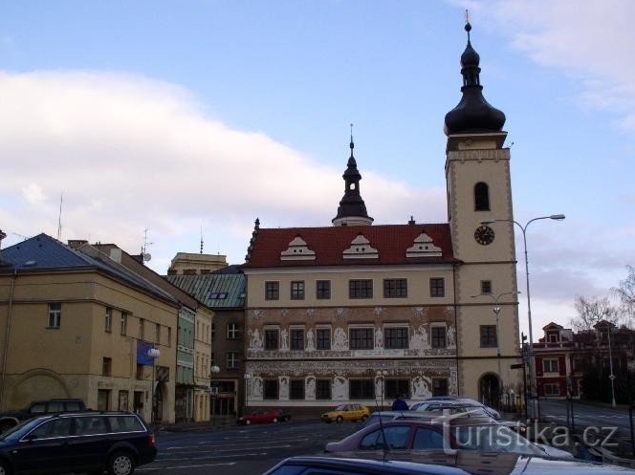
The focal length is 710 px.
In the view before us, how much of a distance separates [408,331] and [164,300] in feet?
77.1

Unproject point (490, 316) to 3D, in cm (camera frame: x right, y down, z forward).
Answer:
(1534, 705, 6341)

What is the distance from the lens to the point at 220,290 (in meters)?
79.0

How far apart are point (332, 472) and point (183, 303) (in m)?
54.2

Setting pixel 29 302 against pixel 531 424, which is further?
pixel 29 302

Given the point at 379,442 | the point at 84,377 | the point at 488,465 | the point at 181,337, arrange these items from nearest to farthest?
1. the point at 488,465
2. the point at 379,442
3. the point at 84,377
4. the point at 181,337

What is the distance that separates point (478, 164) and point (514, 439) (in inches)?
2277

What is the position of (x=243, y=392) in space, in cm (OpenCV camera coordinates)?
(-725, 1516, 6986)

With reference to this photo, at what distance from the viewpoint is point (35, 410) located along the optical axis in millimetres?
31983

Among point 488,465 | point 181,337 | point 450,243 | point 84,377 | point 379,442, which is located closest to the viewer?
point 488,465

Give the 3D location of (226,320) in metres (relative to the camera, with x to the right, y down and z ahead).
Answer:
(-9.64, 8.79, 75.47)

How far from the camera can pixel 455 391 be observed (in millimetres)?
62440

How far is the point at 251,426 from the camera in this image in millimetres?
50767

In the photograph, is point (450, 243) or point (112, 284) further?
point (450, 243)

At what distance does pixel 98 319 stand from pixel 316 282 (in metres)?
28.6

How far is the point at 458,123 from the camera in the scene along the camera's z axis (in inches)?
2652

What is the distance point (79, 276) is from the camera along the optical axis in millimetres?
40929

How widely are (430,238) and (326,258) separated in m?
9.97

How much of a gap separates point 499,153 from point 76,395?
1741 inches

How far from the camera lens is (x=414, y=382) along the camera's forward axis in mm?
63079

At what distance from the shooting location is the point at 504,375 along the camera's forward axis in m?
61.5

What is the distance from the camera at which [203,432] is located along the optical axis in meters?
41.7

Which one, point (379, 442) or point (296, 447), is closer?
point (379, 442)
